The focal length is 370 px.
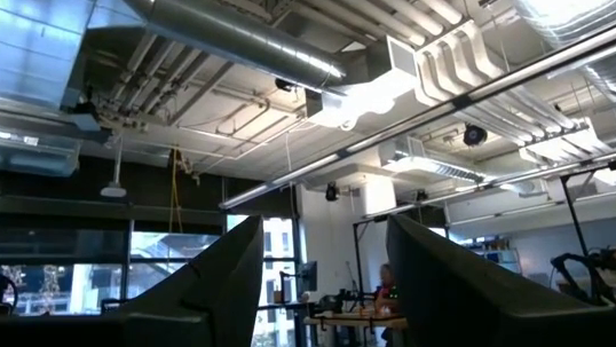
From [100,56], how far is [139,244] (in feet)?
7.065

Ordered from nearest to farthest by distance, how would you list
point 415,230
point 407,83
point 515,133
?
point 415,230 → point 407,83 → point 515,133

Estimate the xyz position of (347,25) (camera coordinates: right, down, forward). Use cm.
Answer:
(26.5, -99.5, 251.0)

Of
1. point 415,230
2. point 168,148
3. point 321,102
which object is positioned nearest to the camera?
point 415,230

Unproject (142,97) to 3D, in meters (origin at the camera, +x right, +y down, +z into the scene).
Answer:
(-1.475, -0.674, 3.278)

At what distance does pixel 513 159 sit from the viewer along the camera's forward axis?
4.460m

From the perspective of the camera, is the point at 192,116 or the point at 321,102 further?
the point at 192,116

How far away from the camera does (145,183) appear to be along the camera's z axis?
4.326 metres

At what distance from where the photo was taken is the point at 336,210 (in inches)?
198.95

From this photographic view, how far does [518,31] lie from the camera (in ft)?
8.808

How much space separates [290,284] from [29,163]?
2.965 meters

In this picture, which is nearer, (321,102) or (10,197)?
(321,102)

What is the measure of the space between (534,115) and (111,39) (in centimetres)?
347.3

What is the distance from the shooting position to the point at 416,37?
2.655m

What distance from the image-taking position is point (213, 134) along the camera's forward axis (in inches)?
153.99

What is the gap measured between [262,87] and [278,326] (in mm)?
2498

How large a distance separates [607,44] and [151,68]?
3.027 meters

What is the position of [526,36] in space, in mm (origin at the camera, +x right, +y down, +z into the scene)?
(1595, -1005, 2735)

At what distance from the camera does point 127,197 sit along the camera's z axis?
4153mm

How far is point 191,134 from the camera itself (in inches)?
152.92

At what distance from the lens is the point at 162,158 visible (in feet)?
13.976

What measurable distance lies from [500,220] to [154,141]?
421.1 cm

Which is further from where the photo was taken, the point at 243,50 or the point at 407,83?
the point at 407,83
